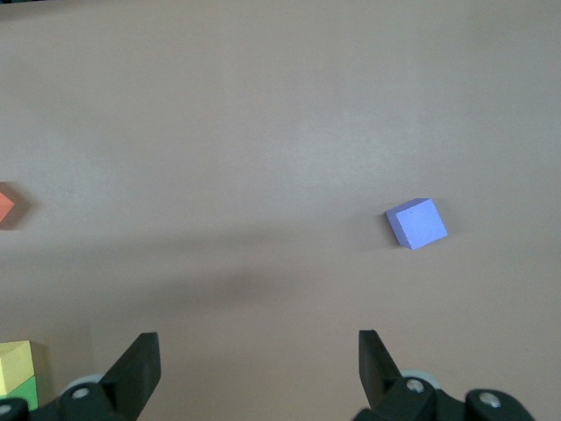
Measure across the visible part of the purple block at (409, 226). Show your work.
Physical size ≈ 7.3 cm
Edges: (394, 233), (438, 214)
Size in pixels = √((438 - 394)² + (233 - 214)²) = 48 px
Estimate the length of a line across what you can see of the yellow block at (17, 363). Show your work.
Physical size ≈ 7.4 cm
Edges: (17, 342), (17, 387)
Size in pixels = 387 - 342 = 45 px
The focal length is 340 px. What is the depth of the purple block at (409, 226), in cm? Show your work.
Depth = focal length · physical size / size in pixels = 340 · 7.3 / 48 = 51.7 cm
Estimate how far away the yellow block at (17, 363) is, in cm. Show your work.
Depth = focal length · physical size / size in pixels = 340 · 7.4 / 45 = 55.9 cm
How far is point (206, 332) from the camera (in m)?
0.589
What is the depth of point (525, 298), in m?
0.570
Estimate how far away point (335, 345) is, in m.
0.585
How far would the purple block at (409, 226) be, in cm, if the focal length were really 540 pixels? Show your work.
Depth = focal length · physical size / size in pixels = 540 · 7.3 / 48 = 82.1 cm
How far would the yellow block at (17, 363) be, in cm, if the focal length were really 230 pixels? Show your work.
Depth = focal length · physical size / size in pixels = 230 · 7.4 / 45 = 37.8 cm
